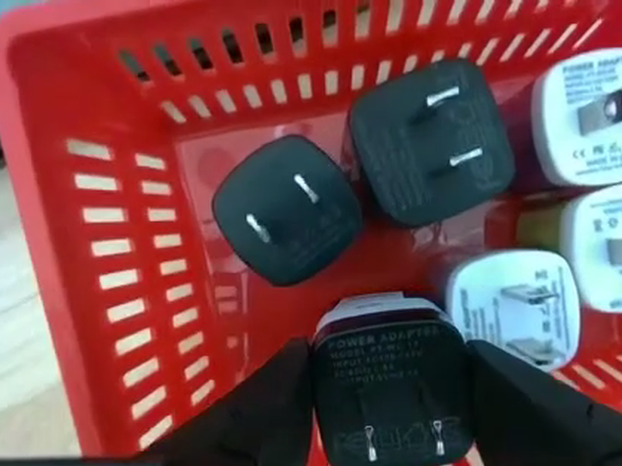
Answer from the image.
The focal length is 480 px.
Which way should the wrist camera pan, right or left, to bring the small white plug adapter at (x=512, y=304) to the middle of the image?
right
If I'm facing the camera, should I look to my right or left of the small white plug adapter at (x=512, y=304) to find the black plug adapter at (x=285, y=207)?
right
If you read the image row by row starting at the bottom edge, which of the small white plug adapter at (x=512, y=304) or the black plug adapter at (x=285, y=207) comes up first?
the small white plug adapter
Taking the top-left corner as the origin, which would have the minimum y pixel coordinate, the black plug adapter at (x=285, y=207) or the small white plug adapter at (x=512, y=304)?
the black plug adapter
